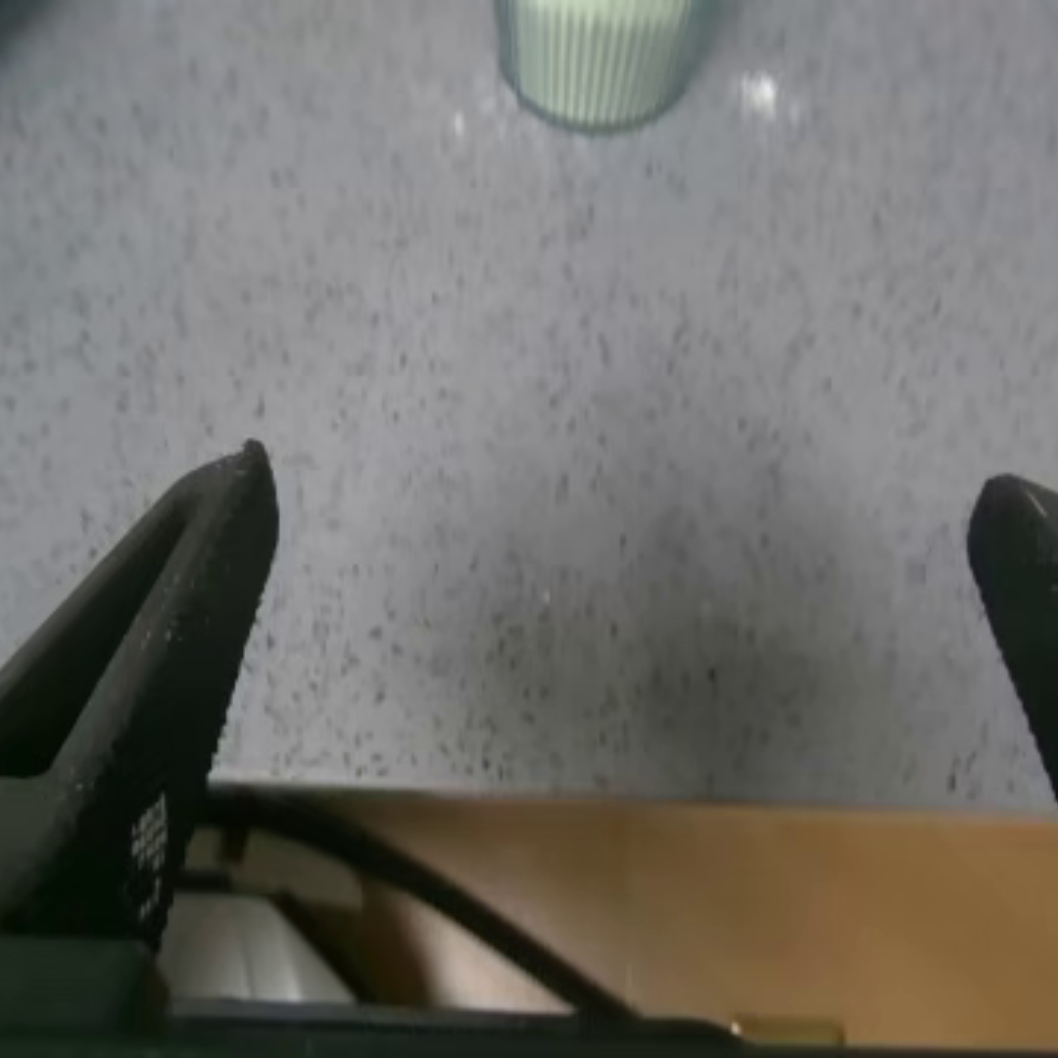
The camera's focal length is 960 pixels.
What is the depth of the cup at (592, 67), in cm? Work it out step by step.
True size: about 6.7 cm
Edge pixels: (501, 67), (695, 67)
Size in pixels = 695 - 501 = 194 px
Distance from the camera = focal length * true size / size in pixels = 960 * 6.7 / 194 = 33.2 cm
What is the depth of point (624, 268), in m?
0.323
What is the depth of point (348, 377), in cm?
30.9
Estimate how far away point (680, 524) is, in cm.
29.6
